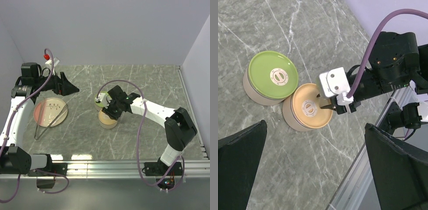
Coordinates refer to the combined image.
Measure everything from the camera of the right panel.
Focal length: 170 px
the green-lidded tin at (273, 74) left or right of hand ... left
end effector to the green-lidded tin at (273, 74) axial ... 8.6 inches
